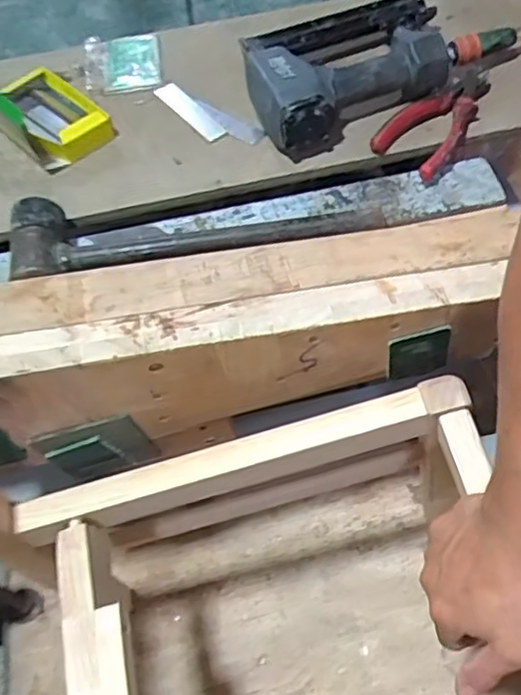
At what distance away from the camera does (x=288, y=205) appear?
0.623 metres

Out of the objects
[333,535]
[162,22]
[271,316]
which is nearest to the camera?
[271,316]

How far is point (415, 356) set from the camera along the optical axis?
0.593 m

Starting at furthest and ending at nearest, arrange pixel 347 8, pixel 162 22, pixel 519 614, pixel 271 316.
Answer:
pixel 162 22 → pixel 347 8 → pixel 271 316 → pixel 519 614

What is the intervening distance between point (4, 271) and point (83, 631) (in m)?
0.323

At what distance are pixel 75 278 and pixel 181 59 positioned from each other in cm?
32.0

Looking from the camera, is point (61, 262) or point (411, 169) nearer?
point (61, 262)

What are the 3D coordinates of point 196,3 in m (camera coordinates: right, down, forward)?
(-0.102, -0.554, 1.073)

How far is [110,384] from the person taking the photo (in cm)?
54.0

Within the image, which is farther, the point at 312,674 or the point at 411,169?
the point at 312,674

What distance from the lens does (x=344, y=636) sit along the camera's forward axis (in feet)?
2.801

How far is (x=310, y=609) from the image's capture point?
88.0 centimetres

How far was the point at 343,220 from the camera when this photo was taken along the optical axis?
0.583 metres

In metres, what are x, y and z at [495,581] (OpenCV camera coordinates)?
(0.162, 0.162, 0.431)

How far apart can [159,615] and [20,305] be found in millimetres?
559

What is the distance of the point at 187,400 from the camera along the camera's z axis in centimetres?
58.7

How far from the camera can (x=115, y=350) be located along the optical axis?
51.4 centimetres

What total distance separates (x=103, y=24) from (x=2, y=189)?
0.538 meters

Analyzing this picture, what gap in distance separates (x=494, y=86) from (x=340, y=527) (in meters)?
0.606

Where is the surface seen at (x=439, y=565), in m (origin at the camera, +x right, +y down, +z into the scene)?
(0.137, 0.166, 0.479)

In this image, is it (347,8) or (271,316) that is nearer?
(271,316)

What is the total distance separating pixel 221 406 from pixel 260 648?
0.437 m

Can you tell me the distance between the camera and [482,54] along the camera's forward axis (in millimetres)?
670
